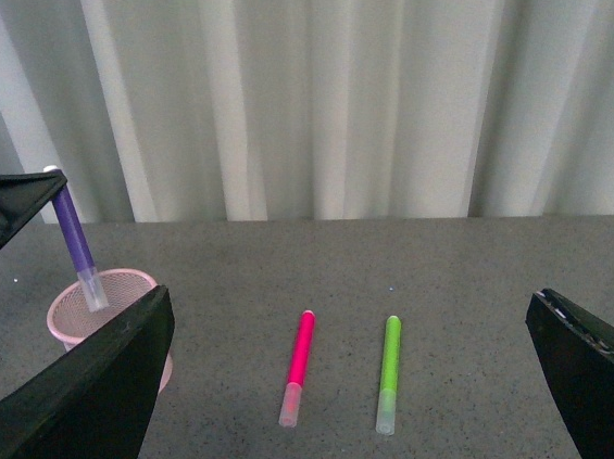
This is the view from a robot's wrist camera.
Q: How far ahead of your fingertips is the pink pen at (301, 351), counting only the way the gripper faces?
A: 22.7 centimeters
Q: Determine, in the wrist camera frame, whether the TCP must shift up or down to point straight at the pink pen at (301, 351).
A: Down
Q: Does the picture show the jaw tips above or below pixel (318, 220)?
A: Below
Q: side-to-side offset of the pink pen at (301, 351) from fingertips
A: Left 1.5 centimeters
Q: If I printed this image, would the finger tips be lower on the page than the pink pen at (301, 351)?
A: No
